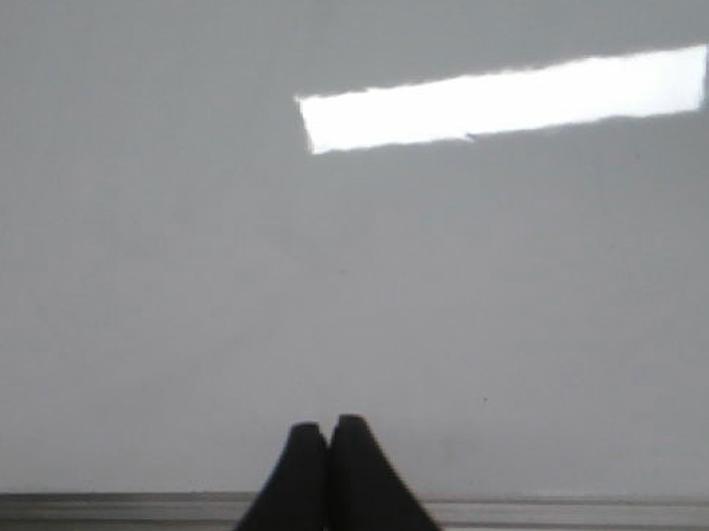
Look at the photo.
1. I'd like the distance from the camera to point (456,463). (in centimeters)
26.7 centimeters.
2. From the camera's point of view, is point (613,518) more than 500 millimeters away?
No.
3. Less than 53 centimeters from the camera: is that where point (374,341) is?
Yes.
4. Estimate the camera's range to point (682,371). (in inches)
10.4 inches.
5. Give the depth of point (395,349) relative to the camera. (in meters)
0.281 meters.
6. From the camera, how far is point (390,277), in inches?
11.3 inches.
